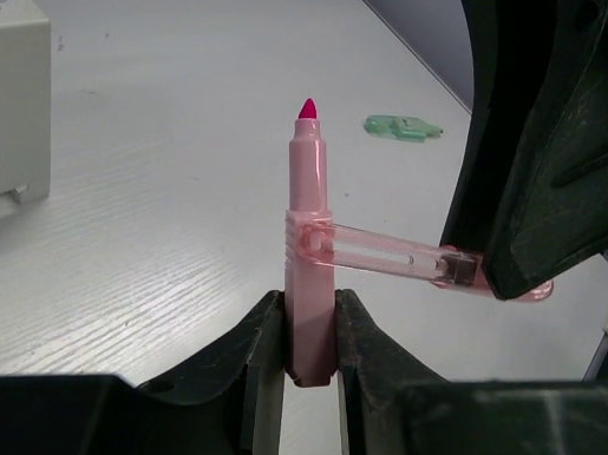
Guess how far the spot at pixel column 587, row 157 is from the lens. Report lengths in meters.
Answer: The spot at pixel column 587, row 157 sits 0.127 m from the camera.
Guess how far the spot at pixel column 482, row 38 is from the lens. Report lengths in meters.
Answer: The spot at pixel column 482, row 38 sits 0.163 m from the camera.
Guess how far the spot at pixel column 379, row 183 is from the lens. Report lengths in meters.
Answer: The spot at pixel column 379, row 183 sits 0.464 m from the camera.
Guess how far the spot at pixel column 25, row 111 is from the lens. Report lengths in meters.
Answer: The spot at pixel column 25, row 111 sits 0.246 m from the camera.
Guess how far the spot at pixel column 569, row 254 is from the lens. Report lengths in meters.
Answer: The spot at pixel column 569, row 254 sits 0.127 m from the camera.
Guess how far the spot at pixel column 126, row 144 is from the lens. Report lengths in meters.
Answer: The spot at pixel column 126, row 144 sits 0.360 m from the camera.
